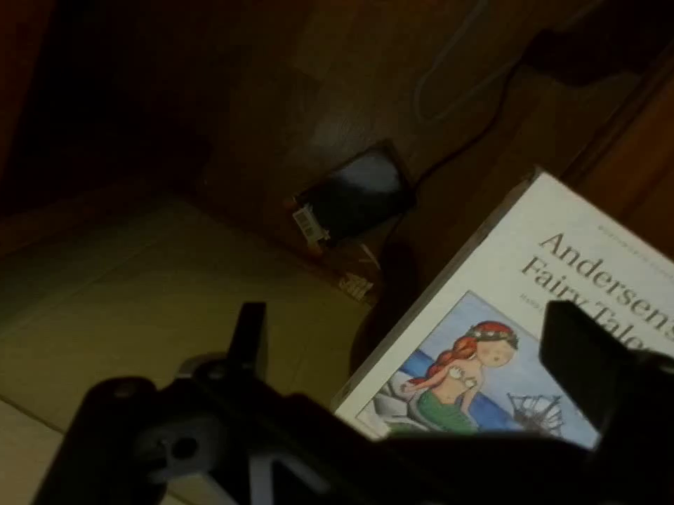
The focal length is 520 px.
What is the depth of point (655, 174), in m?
0.27
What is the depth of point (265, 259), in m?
0.83
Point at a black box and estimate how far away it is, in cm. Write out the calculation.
Position in the image: (359, 200)
Opposite edges: (297, 225), (403, 172)
Size in the image = √((403 - 297)² + (225 - 172)²) = 119 px
Actual size ≈ 19.1 cm
Distance = focal length × actual size / size in the image = 520 × 19.1 / 119 = 83.5 cm
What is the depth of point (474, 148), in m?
0.78
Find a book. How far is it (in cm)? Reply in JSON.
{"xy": [491, 308], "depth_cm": 28.4}
